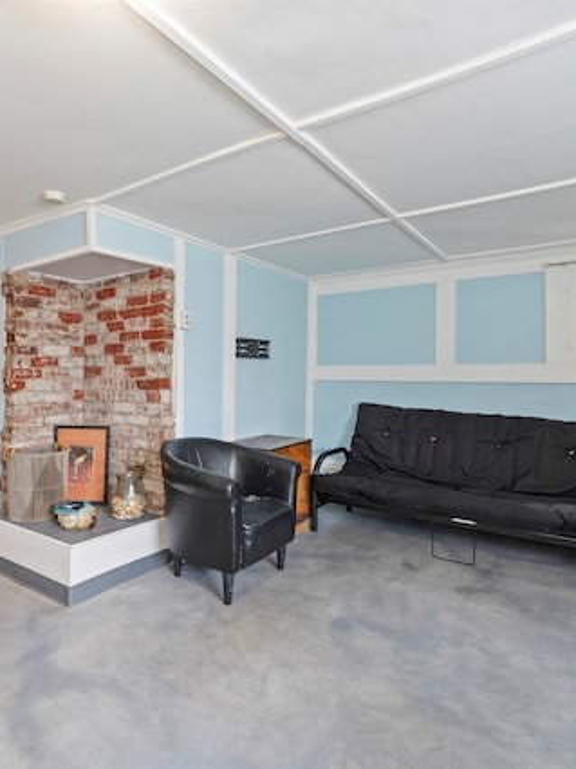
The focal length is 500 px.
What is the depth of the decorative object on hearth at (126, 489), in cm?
328.1
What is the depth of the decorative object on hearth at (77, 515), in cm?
302.7
